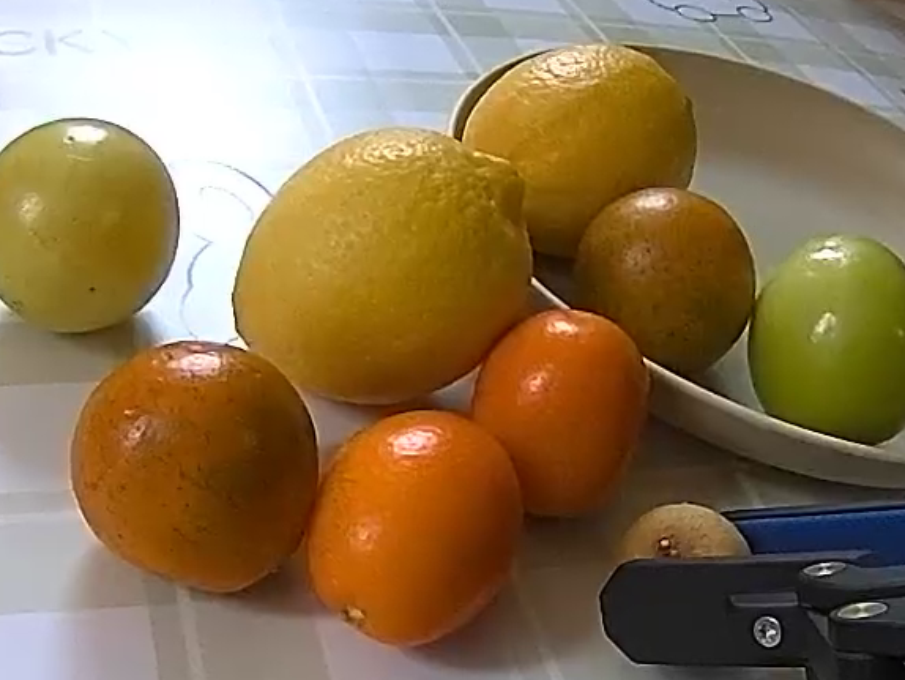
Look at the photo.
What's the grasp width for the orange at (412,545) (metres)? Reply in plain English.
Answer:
The true width of the orange at (412,545) is 0.035 metres.
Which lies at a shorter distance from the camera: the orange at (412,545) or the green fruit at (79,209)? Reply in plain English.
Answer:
Of the orange at (412,545) and the green fruit at (79,209), nearest the camera position is the orange.
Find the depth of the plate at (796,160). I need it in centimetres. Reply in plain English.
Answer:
From the viewpoint of this photo, the plate at (796,160) is 36.7 centimetres away.
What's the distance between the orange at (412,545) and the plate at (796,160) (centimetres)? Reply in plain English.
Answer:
A straight line from the orange at (412,545) to the plate at (796,160) would be 24.4 centimetres long.
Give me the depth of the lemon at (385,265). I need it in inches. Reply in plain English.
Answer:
From the lens, the lemon at (385,265) is about 8.7 inches away.
